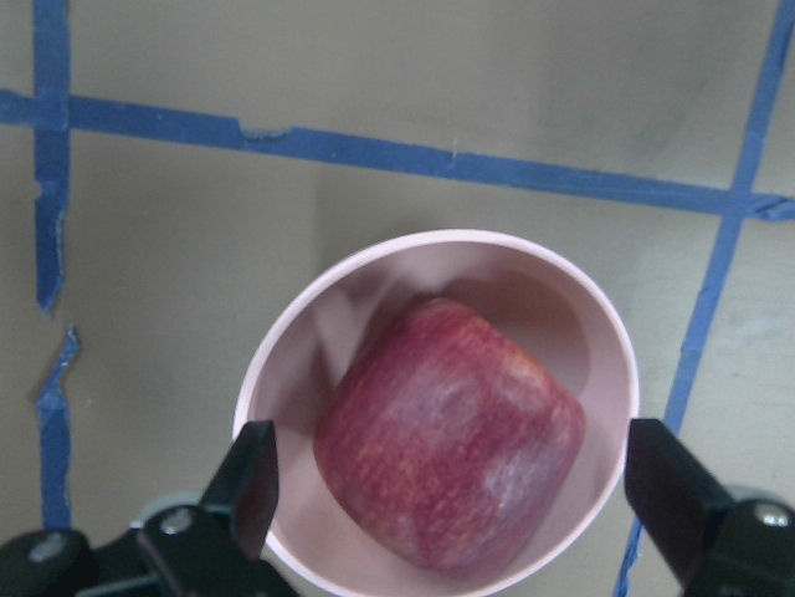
What lateral correction lines the TCP up with the bowl seen at (519, 285)? (Unit: cm) Answer in JSON. Positive means right.
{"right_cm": 2.4}
Depth to the bowl seen at (519, 285), please. (Unit: cm) Answer in JSON.
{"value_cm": 19.1}
Along the tool's up/down axis, how far is the bowl seen at (519, 285) from the gripper's pointing line? (Unit: cm) Answer in JSON. Positive means down.
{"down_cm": -3.5}
